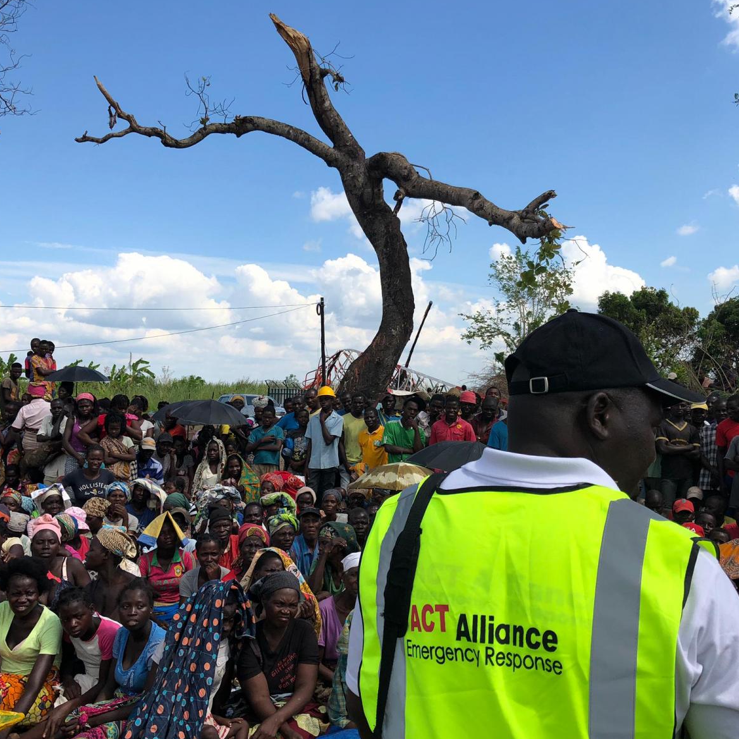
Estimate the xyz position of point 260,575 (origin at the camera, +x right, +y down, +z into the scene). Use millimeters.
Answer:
(-719, 1363, 5015)

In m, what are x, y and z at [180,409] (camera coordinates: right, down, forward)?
(-2.33, 0.50, 9.38)

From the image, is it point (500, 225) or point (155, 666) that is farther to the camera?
point (500, 225)

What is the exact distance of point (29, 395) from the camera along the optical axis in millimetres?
10559

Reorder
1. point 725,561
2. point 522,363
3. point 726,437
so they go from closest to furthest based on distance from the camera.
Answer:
point 522,363 < point 725,561 < point 726,437

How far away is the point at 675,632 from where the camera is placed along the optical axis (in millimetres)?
968

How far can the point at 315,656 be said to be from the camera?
4.55 metres

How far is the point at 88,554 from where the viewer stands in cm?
571

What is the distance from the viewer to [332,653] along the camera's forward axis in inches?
198

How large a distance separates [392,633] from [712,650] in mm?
456

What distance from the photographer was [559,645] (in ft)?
3.39

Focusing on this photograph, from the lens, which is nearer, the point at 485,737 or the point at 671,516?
the point at 485,737

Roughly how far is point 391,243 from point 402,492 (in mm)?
9109

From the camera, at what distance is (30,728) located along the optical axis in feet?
15.0

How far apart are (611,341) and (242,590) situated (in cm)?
382

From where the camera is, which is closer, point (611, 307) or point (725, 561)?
point (725, 561)

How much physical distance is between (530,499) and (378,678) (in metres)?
0.38

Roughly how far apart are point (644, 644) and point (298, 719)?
12.8 ft

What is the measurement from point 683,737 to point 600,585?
0.78 feet

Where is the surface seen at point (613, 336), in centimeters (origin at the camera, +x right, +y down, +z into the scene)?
(39, -5, 122)

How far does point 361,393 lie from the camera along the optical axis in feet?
34.2

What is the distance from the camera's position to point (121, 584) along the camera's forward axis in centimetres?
556

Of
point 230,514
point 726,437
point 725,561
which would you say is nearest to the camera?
point 725,561
